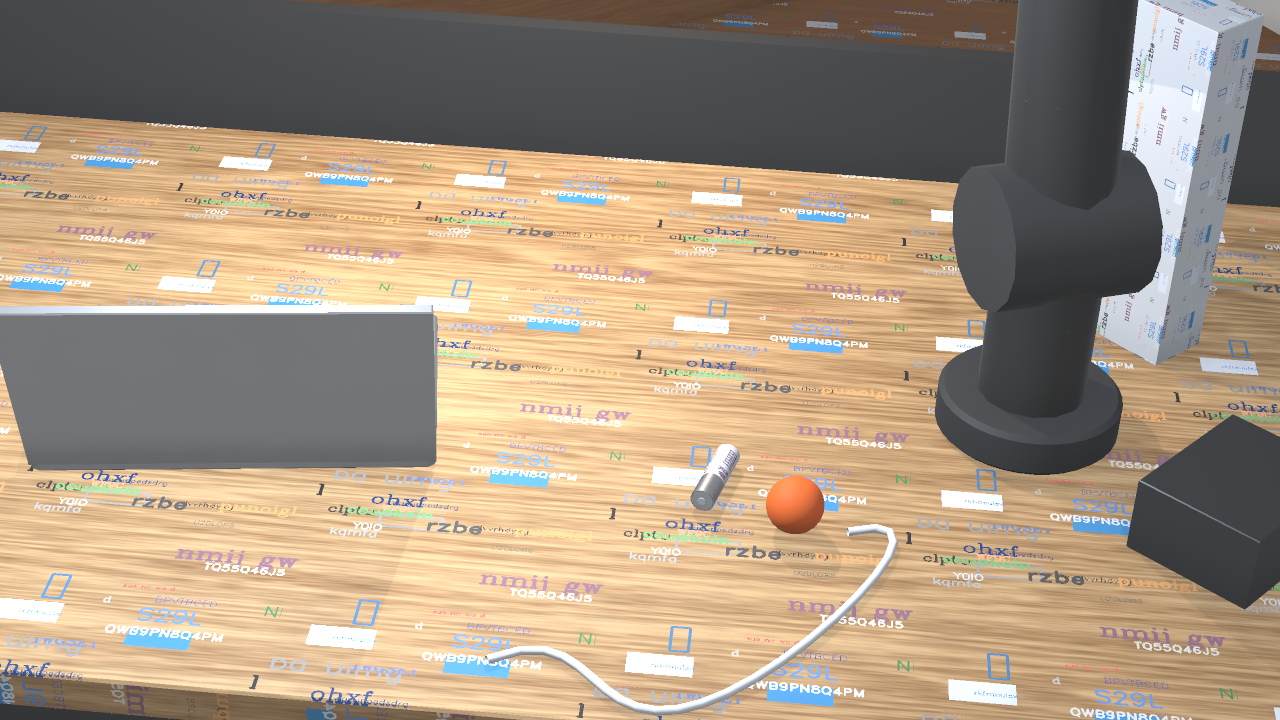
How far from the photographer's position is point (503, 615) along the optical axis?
63.57 inches

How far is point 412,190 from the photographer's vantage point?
2118 mm

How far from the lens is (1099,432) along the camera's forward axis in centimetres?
177.5

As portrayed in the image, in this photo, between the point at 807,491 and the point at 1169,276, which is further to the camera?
the point at 1169,276

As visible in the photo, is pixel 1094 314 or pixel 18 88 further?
pixel 18 88

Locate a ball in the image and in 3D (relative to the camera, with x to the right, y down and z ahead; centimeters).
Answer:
(795, 504), at (11.2, 10.4, 167.8)

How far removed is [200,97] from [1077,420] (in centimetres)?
92.1

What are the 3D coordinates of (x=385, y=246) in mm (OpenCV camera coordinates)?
(-222, -99, 2032)

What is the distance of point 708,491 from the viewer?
1.716 m

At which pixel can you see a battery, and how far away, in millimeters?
(715, 477), 1731 millimeters

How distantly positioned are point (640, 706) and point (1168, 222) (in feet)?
2.059

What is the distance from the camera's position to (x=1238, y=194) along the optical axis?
2.178 metres

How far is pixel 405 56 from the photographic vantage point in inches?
85.66

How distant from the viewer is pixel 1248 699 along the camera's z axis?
1.570 meters

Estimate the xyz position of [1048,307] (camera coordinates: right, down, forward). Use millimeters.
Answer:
(304, -39, 1729)

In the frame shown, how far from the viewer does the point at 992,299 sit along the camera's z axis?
1.723 meters

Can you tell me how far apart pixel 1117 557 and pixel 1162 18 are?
0.421 m

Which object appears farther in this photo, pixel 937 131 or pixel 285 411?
pixel 937 131

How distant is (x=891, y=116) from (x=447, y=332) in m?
0.507
